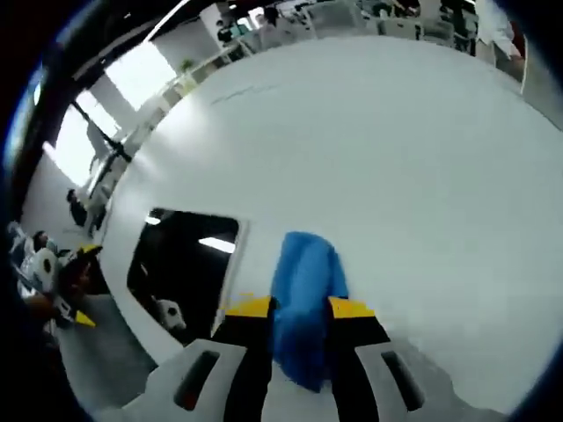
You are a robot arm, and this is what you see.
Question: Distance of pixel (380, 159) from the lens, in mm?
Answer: 172 mm.

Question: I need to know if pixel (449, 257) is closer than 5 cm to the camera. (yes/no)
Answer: no

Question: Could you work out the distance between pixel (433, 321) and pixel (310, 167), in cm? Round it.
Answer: It comes to 19 cm.

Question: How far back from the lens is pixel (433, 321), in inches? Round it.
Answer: About 4 in from the camera.

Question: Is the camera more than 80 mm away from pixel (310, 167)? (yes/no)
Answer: yes

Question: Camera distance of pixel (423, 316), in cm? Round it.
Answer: Depth: 10 cm.

